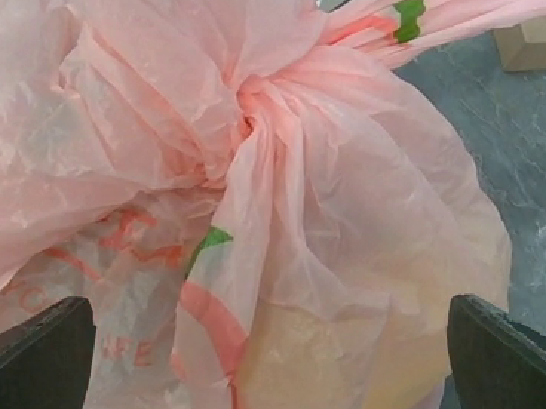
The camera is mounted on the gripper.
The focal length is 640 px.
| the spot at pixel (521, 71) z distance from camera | 15 in |
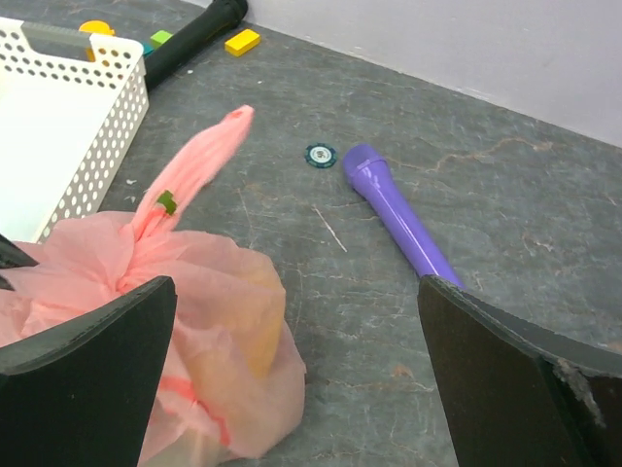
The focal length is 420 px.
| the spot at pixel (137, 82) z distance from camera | 19 in |
